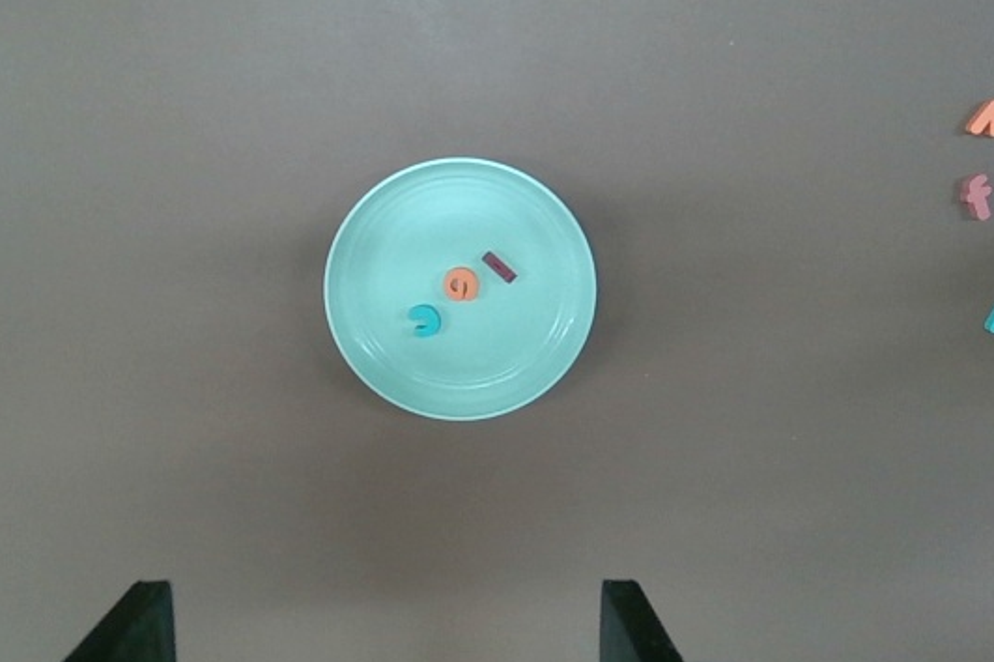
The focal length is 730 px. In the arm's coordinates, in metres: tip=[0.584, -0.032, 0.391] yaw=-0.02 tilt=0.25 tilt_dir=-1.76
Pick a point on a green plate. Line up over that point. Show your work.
Green plate: at (426, 221)
Spot straight below the gripper: (441, 233)
Error right in the image ≈ -0.011 m
Error up in the image ≈ 0.009 m
Image right, in the arm's axes = (cos(yaw), sin(yaw)) = (cos(-0.02), sin(-0.02)) = (1.000, -0.020)
Image up, in the arm's axes = (-sin(yaw), cos(yaw)) = (0.020, 1.000)
Move = error right × image right + error up × image up = -0.011 × (1.000, -0.020) + 0.009 × (0.020, 1.000) = (-0.011, 0.009) m
Goal = tip + move = (0.584, -0.032) + (-0.011, 0.009) = (0.573, -0.023) m
Length of the move = √((-0.011)² + 0.009²) = 0.014 m
Lined up before moving (within 0.02 m)? 0.014 < 0.02, so yes
